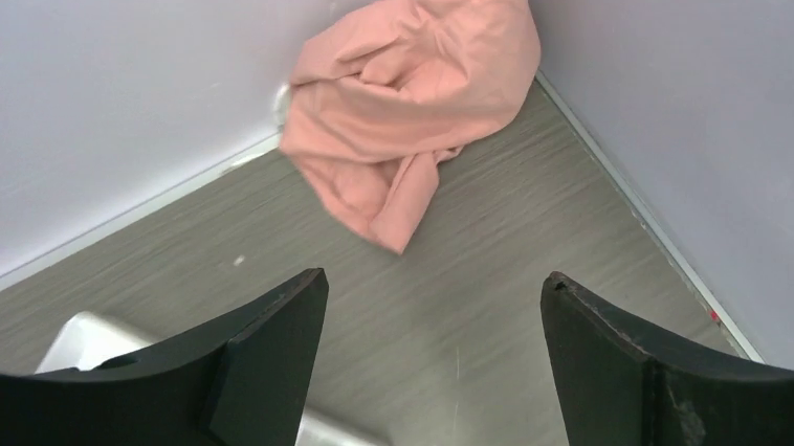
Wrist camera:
Camera distance of the pink cloth at (412, 80)?
399 millimeters
Can you see if the pink cloth at (412, 80) is left of the fingertips? (yes/no)
Yes
